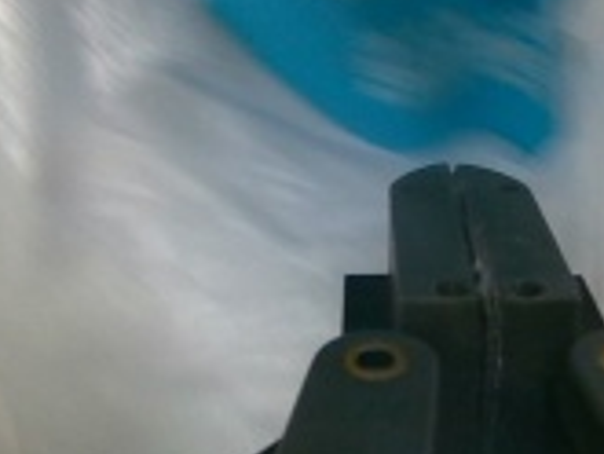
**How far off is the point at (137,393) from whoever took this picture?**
Roughly 12.8 cm

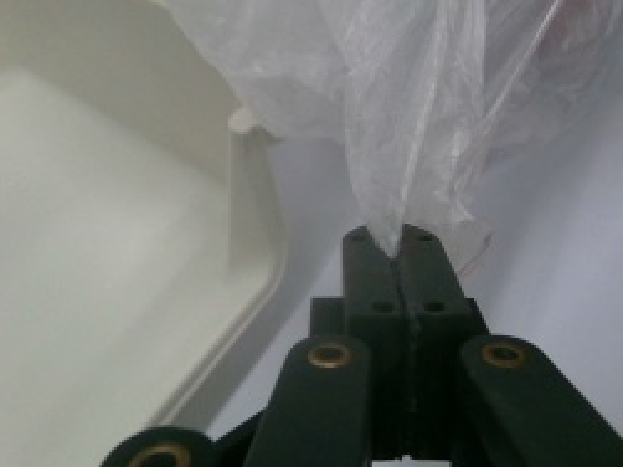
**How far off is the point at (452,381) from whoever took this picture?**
Roughly 7.9 cm

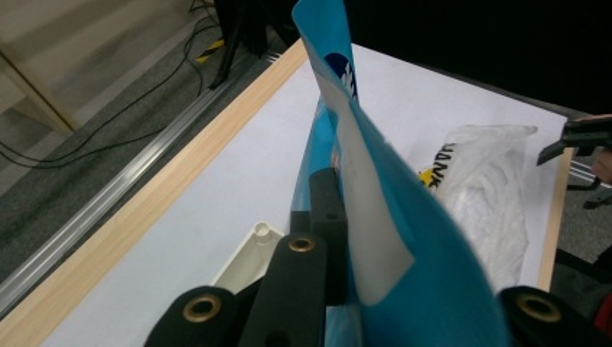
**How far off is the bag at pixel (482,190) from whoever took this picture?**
Roughly 46.7 cm

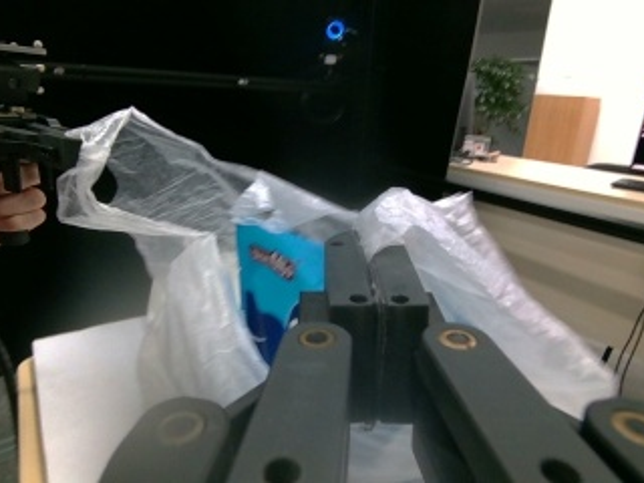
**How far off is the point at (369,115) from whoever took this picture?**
Roughly 172.6 cm

